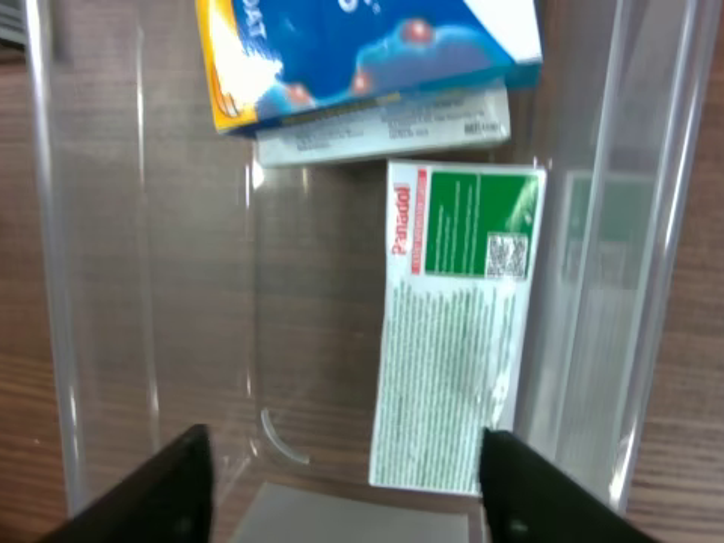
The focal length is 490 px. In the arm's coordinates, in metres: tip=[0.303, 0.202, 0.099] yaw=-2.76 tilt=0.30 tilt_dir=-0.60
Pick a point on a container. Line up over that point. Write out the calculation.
Container: pixel (214, 251)
Going straight down, the gripper lands at: (406, 307)
Error right in the image ≈ -0.085 m
Error up in the image ≈ 0.020 m
Image right, in the arm's axes = (cos(yaw), sin(yaw)) = (cos(-2.76), sin(-2.76)) = (-0.928, -0.372)
Image up, in the arm's axes = (-sin(yaw), cos(yaw)) = (0.372, -0.928)
Move = error right · image right + error up · image up = -0.085 · (-0.928, -0.372) + 0.020 · (0.372, -0.928) = (0.086, 0.013) m
New position = tip + move = (0.303, 0.202) + (0.086, 0.013) = (0.389, 0.215) m
Distance to move = √(0.086² + 0.013²) = 0.087 m
Already lined up (within 0.02 m)? 0.087 ≥ 0.02, so no
